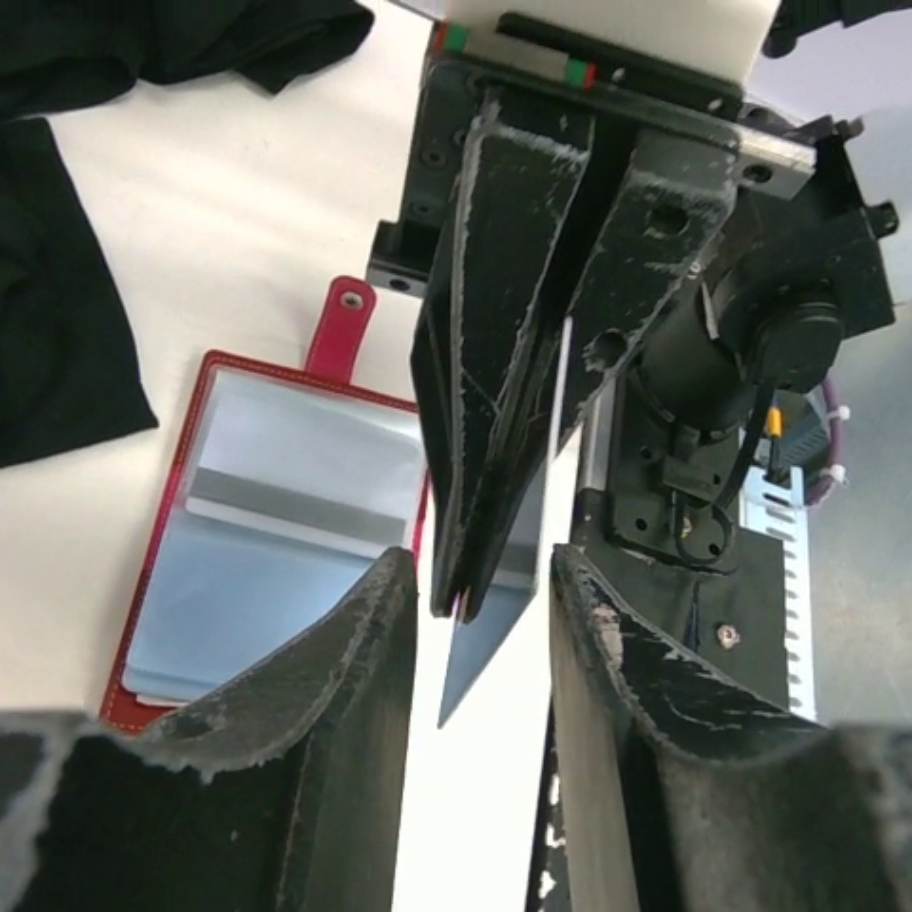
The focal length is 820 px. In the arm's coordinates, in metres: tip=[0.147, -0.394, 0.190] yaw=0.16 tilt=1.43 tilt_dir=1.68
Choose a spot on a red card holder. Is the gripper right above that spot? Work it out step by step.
Red card holder: at (325, 379)
Going straight down, the gripper lands at: (323, 752)
Error right in the picture ≈ -0.017 m
Error up in the picture ≈ 0.153 m
Picture right, in the arm's axes = (cos(yaw), sin(yaw)) = (cos(0.16), sin(0.16)) = (0.987, 0.159)
Picture up, in the arm's axes = (-sin(yaw), cos(yaw)) = (-0.159, 0.987)
Move = error right × picture right + error up × picture up = -0.017 × (0.987, 0.159) + 0.153 × (-0.159, 0.987) = (-0.041, 0.148) m
Target = tip + move = (0.147, -0.394) + (-0.041, 0.148) = (0.106, -0.246) m
Distance to move = √((-0.041)² + 0.148²) = 0.154 m
Lined up (within 0.02 m)? 0.154 ≥ 0.02, so no
